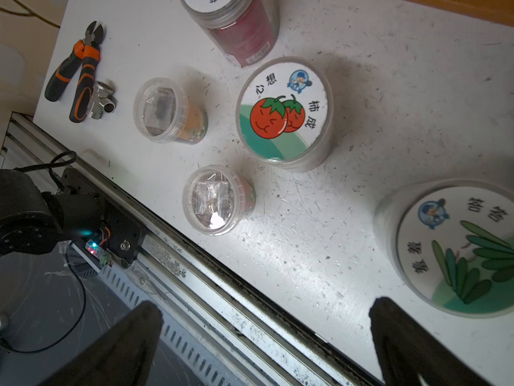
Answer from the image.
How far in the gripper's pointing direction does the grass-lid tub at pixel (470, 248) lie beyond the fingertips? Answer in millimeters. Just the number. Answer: 46
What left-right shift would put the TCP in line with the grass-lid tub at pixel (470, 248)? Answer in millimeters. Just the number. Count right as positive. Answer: +132
